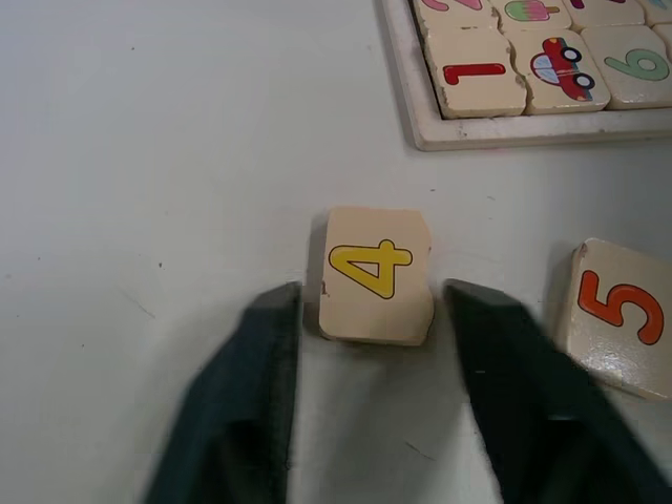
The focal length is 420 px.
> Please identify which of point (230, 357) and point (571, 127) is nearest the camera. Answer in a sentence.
Of the two, point (230, 357) and point (571, 127), the one nearest the camera is point (230, 357).
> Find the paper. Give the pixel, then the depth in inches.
The camera can't see the paper from here.
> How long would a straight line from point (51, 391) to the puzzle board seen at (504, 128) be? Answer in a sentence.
Between point (51, 391) and the puzzle board seen at (504, 128), the distance is 5.4 in.
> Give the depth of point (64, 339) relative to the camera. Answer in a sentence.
The distance between the camera and point (64, 339) comes out to 3.8 in.
